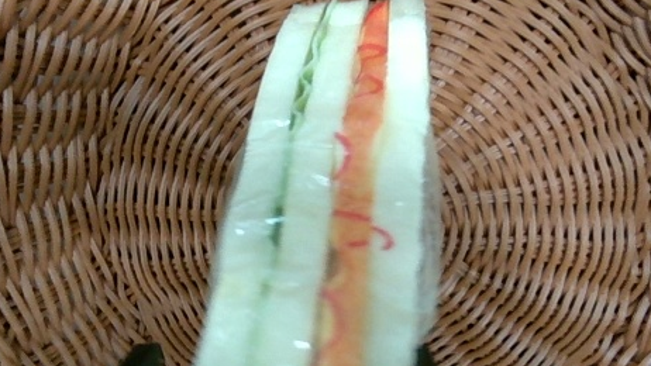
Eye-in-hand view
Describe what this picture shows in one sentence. A layered white-bread sandwich with green and orange-red fillings, wrapped in clear plastic, is seen against a brown woven wicker basket.
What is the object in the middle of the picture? A wrapped sandwich
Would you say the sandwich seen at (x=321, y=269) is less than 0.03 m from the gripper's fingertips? nope
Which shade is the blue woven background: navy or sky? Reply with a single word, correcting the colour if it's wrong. Brown
